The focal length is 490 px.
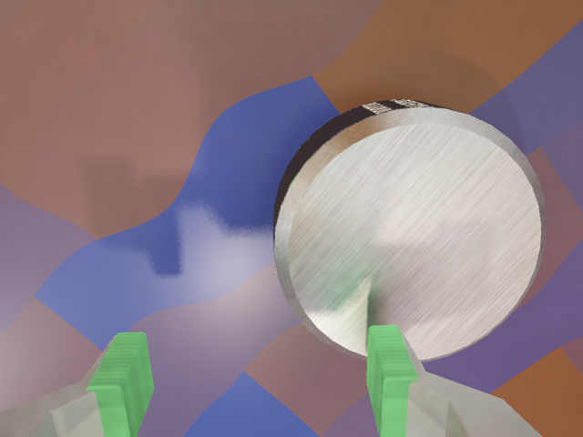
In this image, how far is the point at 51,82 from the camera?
6.38 inches

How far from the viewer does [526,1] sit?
0.161 m

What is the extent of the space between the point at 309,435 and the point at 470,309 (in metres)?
0.098

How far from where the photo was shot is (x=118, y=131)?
0.551ft

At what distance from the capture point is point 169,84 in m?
0.164

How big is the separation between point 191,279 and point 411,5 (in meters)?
0.122

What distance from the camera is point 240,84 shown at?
0.165 metres

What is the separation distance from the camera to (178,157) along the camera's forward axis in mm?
172

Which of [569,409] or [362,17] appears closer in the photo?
[362,17]

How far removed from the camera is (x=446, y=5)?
0.526ft

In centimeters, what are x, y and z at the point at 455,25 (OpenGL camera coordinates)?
(5.4, 6.3, -16.2)

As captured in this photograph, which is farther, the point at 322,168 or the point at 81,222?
the point at 81,222

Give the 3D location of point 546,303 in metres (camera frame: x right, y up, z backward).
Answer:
(0.102, -0.034, -0.197)

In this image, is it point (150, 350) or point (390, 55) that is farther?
point (150, 350)

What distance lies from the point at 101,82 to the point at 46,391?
0.412 feet

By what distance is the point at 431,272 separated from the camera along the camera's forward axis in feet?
0.496

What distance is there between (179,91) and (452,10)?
0.093m
